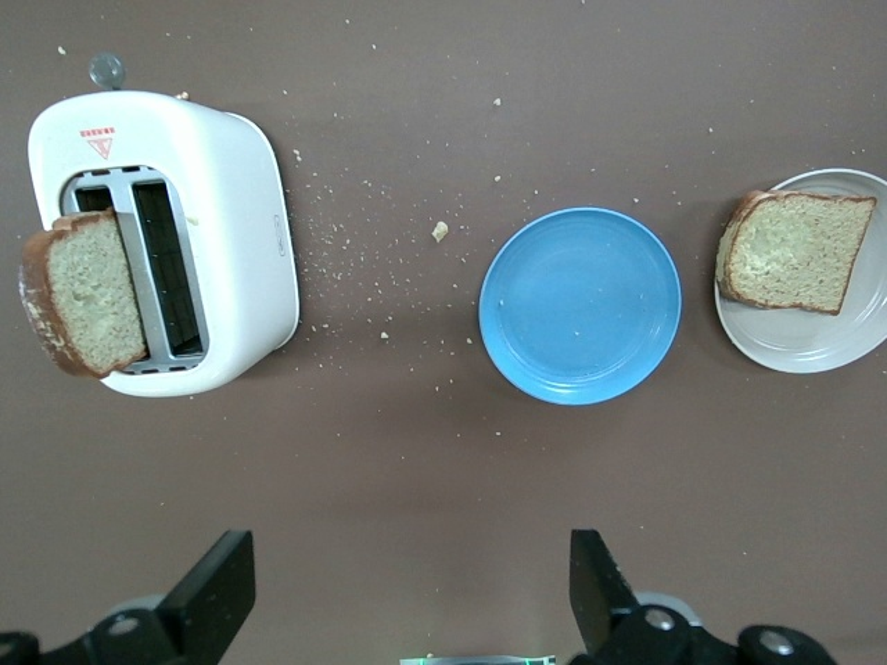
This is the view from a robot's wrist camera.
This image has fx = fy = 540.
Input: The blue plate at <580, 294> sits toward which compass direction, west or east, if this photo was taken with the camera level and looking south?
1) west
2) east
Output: 1) west
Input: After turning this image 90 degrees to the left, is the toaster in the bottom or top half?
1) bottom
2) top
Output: 1) bottom
